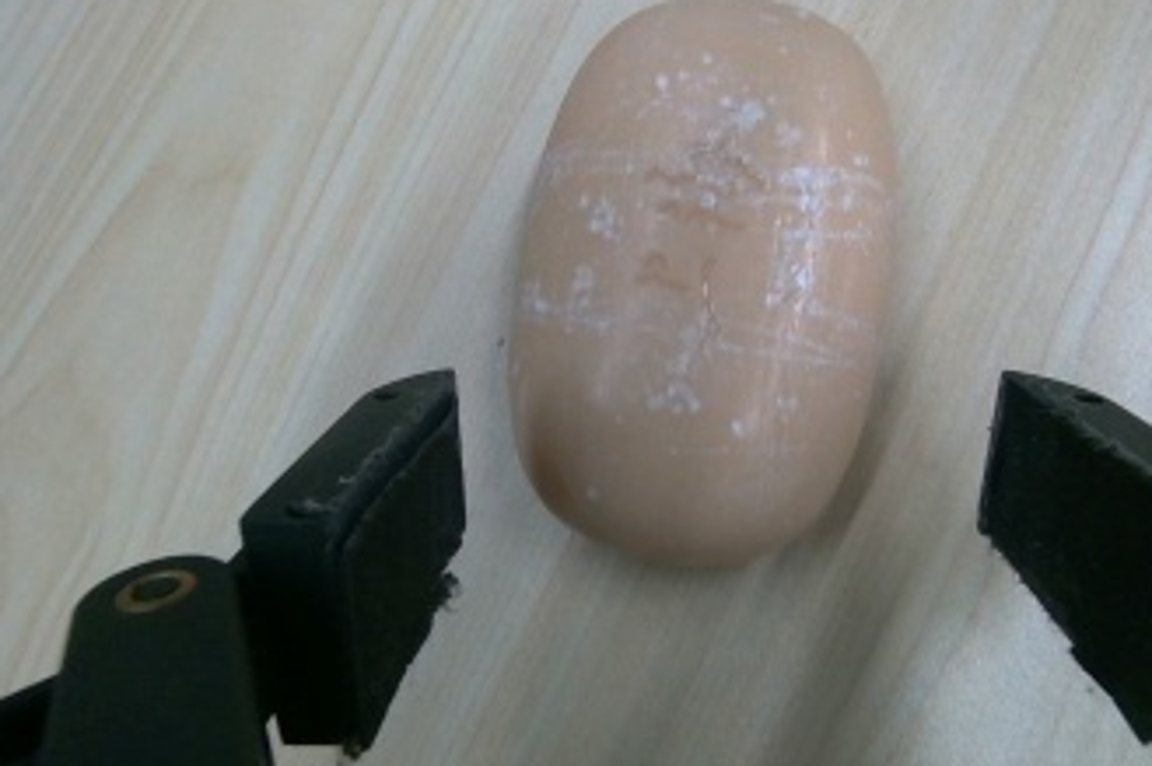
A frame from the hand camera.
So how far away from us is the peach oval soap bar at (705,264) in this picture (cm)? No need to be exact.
Approximately 11 cm.
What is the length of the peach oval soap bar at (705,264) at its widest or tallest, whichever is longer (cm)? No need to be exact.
Approximately 9 cm.
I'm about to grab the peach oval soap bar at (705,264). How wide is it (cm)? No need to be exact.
Approximately 6 cm.
